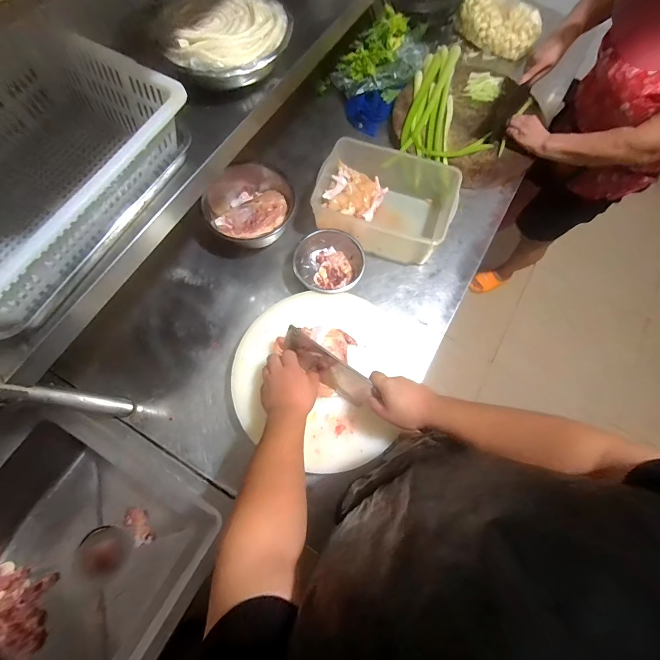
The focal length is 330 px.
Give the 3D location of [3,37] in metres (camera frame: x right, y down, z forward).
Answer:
(-0.469, -0.420, 0.472)

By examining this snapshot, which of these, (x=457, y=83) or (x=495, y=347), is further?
(x=495, y=347)

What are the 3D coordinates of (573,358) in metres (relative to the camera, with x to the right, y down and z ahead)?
(1.281, 0.151, 1.732)

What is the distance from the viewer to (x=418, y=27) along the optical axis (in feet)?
3.466

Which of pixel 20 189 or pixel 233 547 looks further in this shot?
pixel 20 189

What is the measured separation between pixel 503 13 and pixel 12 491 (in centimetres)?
204.3

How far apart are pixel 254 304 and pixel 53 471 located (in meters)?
0.870

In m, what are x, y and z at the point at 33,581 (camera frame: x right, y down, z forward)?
(-0.735, 0.622, 0.815)

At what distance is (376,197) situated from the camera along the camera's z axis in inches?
34.10

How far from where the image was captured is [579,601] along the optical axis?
0.179m

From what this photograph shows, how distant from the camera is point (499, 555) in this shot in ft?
0.688

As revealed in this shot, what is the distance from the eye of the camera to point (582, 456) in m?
0.368

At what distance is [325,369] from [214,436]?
0.920 feet

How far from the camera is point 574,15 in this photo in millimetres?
833

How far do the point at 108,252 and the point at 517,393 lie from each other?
185.5 cm

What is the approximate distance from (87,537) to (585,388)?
2.142m

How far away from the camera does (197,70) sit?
0.514m

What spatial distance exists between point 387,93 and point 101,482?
1.374 meters

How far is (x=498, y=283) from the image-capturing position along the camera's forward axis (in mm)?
1670

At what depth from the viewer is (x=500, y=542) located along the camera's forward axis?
218mm

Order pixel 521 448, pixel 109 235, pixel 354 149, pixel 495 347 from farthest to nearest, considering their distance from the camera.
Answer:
pixel 495 347 → pixel 354 149 → pixel 109 235 → pixel 521 448

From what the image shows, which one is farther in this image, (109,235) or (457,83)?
(457,83)

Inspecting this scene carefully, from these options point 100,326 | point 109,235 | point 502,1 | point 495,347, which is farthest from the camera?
point 495,347
